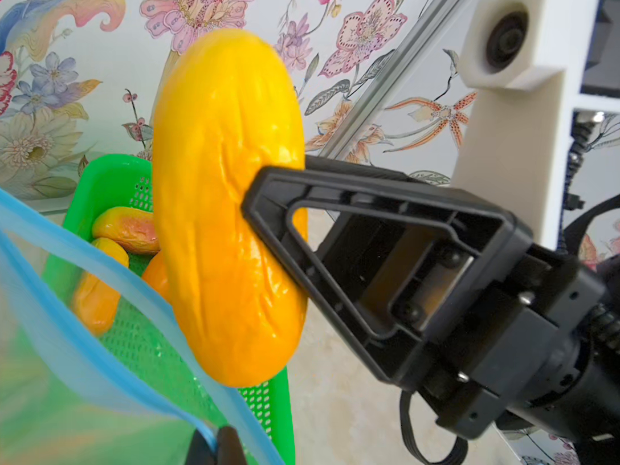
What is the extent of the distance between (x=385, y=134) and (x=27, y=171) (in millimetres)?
697

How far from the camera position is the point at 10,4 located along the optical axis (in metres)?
0.296

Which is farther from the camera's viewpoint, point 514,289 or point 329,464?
point 329,464

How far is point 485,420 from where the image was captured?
0.139 metres

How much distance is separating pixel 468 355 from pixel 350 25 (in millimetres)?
634

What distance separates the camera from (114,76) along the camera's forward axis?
1.385 feet

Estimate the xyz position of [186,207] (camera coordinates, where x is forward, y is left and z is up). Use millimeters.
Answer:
(112, 38, 7)

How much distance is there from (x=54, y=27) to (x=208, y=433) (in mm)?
415

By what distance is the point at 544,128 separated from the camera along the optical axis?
0.492ft

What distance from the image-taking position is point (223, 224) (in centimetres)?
11.4

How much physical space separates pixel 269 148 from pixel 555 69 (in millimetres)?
96

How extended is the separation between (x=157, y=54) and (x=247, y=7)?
5.23 inches

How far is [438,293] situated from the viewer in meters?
0.134

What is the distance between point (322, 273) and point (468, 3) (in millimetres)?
795

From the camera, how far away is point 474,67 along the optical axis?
163 mm

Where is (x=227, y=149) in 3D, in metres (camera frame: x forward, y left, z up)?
(0.110, 0.025, 0.023)

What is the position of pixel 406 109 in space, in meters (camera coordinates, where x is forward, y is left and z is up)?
(0.852, -0.182, 0.235)

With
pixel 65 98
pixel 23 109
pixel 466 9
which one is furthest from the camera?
pixel 466 9

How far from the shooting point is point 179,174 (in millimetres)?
110

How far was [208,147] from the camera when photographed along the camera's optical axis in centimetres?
10.9

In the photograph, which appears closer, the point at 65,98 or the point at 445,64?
the point at 65,98

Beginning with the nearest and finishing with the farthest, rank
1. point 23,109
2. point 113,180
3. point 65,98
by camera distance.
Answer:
1. point 23,109
2. point 65,98
3. point 113,180

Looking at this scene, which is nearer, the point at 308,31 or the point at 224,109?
the point at 224,109
